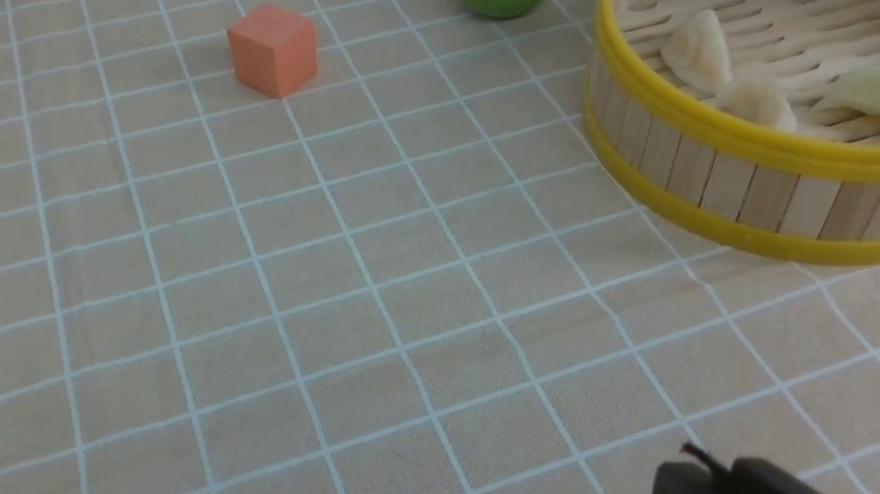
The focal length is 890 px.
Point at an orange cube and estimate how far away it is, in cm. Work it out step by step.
Position in the image: (274, 33)
Edges: (264, 3), (284, 96)
Size in the image = √((284 - 264)² + (96 - 3)²) = 95 px
True size ≈ 5.5 cm
Depth = focal length × true size / size in the image = 890 × 5.5 / 95 = 51.5 cm
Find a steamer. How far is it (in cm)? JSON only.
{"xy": [848, 196], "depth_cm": 38.6}
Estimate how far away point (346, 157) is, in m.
0.484
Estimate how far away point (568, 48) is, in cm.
54.5
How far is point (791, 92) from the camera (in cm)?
45.1
